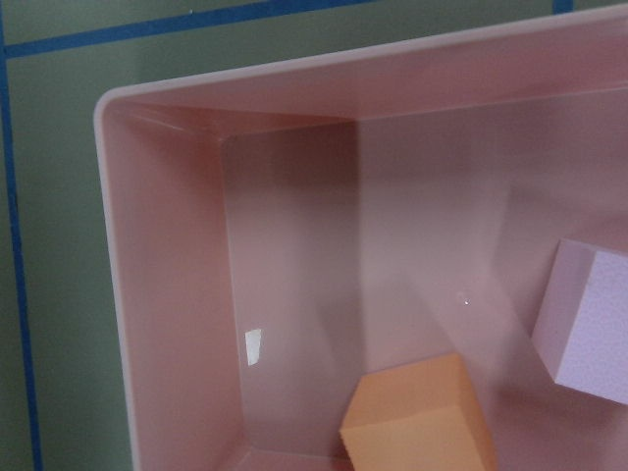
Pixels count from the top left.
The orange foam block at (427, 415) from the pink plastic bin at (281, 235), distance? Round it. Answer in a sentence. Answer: The segment joining the orange foam block at (427, 415) and the pink plastic bin at (281, 235) has a length of 14 cm.
